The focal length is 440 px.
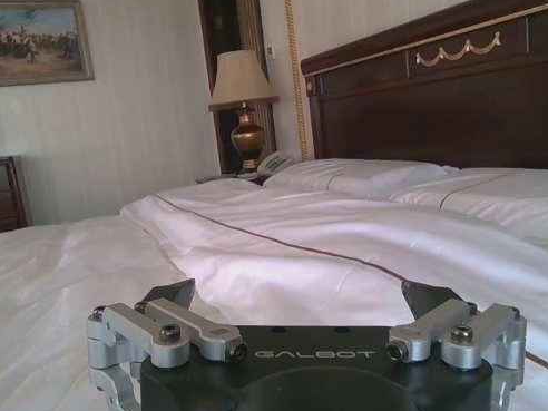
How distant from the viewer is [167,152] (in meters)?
3.659

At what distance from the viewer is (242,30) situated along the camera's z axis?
9.507ft

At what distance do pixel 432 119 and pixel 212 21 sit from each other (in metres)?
2.537

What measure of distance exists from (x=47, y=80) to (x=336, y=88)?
233.9 cm

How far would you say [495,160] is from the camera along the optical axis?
53.78 inches

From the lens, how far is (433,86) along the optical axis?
1.520 meters

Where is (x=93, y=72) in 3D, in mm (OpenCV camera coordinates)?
(-1396, -1026, 3338)

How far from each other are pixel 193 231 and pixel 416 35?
42.77 inches

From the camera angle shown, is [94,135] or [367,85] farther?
[94,135]

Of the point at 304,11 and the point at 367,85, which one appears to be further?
the point at 304,11

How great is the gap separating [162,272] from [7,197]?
238.8 cm

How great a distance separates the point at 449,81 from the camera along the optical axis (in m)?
1.456

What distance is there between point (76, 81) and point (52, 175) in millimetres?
736

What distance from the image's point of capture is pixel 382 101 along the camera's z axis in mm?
1772

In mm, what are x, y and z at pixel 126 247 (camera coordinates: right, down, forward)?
(-361, 103, 1077)

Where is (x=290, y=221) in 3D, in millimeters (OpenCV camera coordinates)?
(30, 28, 800)

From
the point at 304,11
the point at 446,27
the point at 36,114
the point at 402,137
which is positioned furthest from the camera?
the point at 36,114

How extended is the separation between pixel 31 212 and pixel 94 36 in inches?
56.03

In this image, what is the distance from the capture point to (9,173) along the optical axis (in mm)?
2792

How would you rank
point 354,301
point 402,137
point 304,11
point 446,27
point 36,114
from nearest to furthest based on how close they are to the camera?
1. point 354,301
2. point 446,27
3. point 402,137
4. point 304,11
5. point 36,114

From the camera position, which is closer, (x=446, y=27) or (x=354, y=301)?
(x=354, y=301)

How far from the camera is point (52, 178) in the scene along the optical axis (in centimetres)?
331.9

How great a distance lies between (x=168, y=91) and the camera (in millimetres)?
3604
